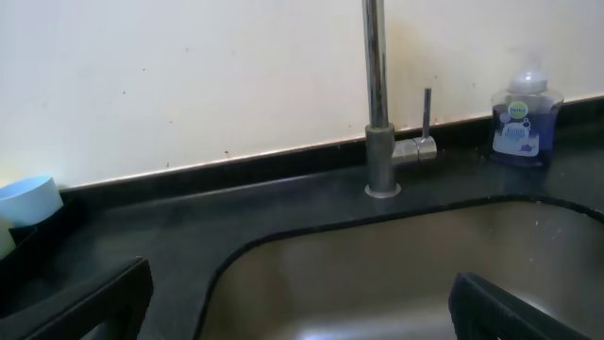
the soap bottle near (526, 117) observed depth (meters) ... 0.439
the steel sink near (377, 275) depth from viewpoint (meters) ... 0.428
the faucet near (377, 105) z-depth (meters) ... 0.392
the surface at (513, 163) distance from lens (meters) ... 0.462
far object the surface at (495, 88) vs the surface at (495, 195) ... surface at (495, 88)
